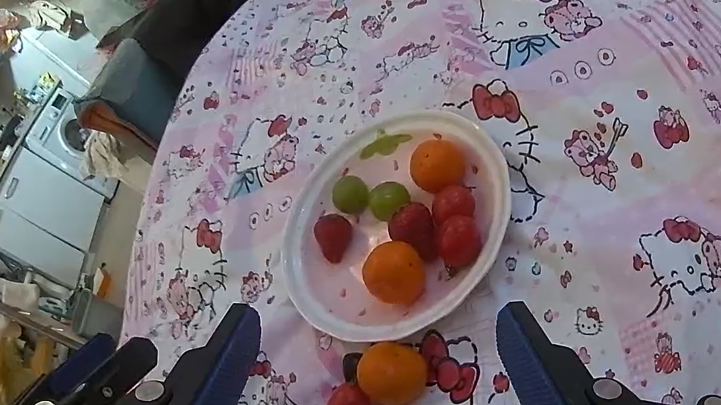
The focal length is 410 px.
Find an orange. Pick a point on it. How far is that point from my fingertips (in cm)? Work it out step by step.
Where the fingertips would meet: pixel (381, 315), depth ≈ 12.9 cm
Orange: pixel (392, 272), depth ≈ 26.7 cm
Ahead = object depth - fingertip depth = 26.7 - 12.9 = 13.8 cm
Right of the fingertips ≈ 0.9 cm
Down from the fingertips ≈ 0.9 cm
Total distance = √(ahead² + right² + down²) = √(13.8² + 0.9² + 0.9²) = 13.9 cm
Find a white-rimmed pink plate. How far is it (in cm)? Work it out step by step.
Pixel: (329, 296)
Edge pixels: (305, 318), (488, 135)
Size in pixels = √((488 - 305)² + (318 - 135)²) = 259 px
Real size ≈ 19.5 cm
Distance = focal length · real size / size in pixels = 410 · 19.5 / 259 = 30.9 cm
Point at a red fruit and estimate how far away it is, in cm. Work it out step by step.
Pixel: (333, 233)
Edge pixels: (322, 252), (342, 215)
Size in pixels = √((342 - 322)² + (252 - 215)²) = 42 px
Real size ≈ 3.5 cm
Distance = focal length · real size / size in pixels = 410 · 3.5 / 42 = 34.2 cm
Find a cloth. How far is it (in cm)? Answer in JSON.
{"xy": [708, 129], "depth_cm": 19.6}
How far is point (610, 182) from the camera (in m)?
0.23
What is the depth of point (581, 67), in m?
0.28
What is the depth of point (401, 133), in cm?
35.6
